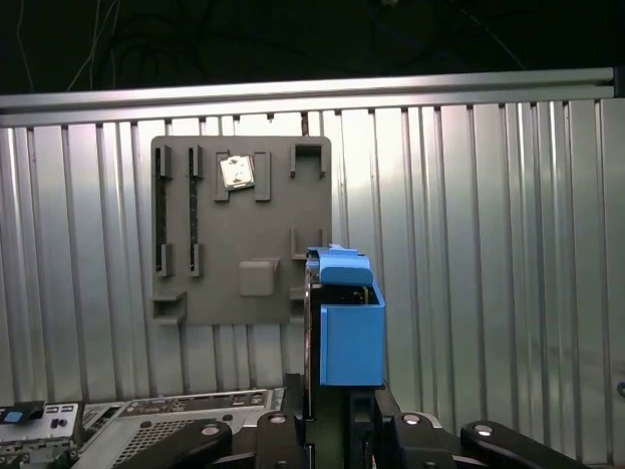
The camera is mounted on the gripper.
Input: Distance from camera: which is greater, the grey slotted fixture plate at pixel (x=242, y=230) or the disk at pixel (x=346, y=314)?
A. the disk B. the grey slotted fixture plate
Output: B. the grey slotted fixture plate
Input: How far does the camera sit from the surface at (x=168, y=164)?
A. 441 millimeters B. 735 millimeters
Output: A. 441 millimeters
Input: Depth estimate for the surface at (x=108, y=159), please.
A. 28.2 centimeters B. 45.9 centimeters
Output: B. 45.9 centimeters
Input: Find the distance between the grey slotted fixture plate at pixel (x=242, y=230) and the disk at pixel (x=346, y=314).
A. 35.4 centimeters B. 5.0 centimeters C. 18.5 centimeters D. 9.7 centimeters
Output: A. 35.4 centimeters
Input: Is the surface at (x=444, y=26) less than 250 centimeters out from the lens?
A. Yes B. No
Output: A. Yes
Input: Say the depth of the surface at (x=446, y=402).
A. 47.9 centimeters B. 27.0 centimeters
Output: A. 47.9 centimeters
